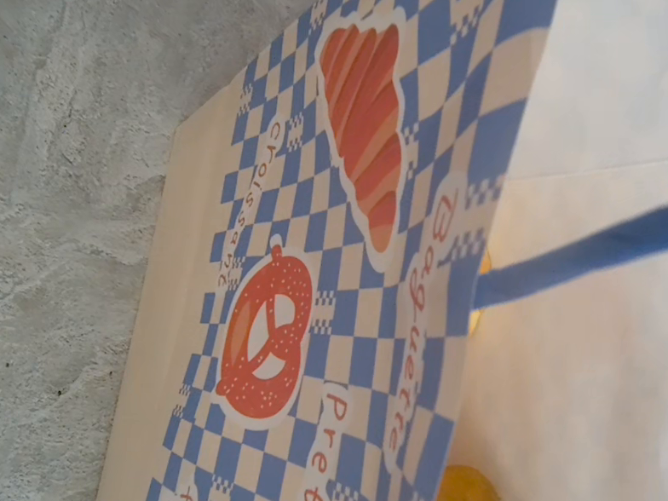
Seen from the camera, the spot at pixel (167, 21) lies at a depth of 32.8 centimeters.
Seen from the camera, the spot at pixel (133, 173) lies at a depth of 31.7 centimeters.
Seen from the camera, the spot at pixel (189, 57) lies at a depth of 33.2 centimeters.
Seen from the camera, the spot at pixel (164, 298) lies at a depth of 27.9 centimeters.
Seen from the camera, the spot at pixel (235, 346) lies at a depth of 19.3 centimeters.
Seen from the camera, the spot at pixel (397, 31) lies at a depth of 14.0 centimeters.
Measured from the camera, the spot at pixel (385, 199) is 13.4 centimeters away.
